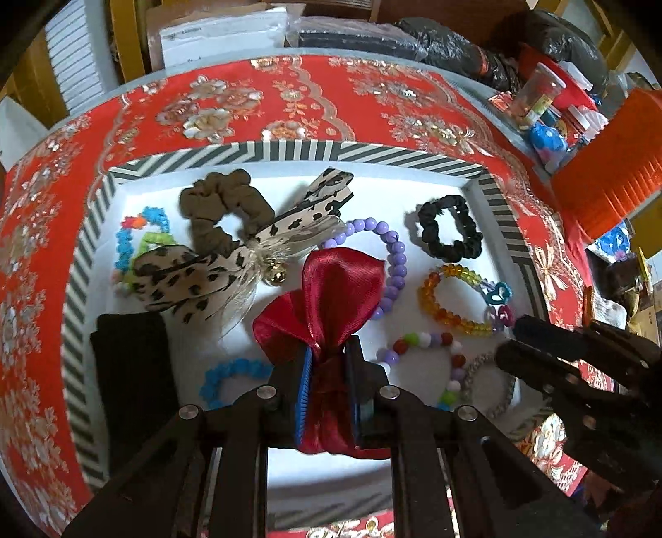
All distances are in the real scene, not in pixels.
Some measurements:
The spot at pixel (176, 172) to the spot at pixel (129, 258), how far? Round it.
7 cm
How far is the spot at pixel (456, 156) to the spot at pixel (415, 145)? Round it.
6 cm
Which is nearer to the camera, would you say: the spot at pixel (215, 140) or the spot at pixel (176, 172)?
the spot at pixel (176, 172)
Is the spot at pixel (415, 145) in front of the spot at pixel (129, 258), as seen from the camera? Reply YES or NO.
NO
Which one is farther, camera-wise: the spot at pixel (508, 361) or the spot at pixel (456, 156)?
the spot at pixel (456, 156)
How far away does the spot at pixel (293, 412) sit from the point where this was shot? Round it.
7 cm
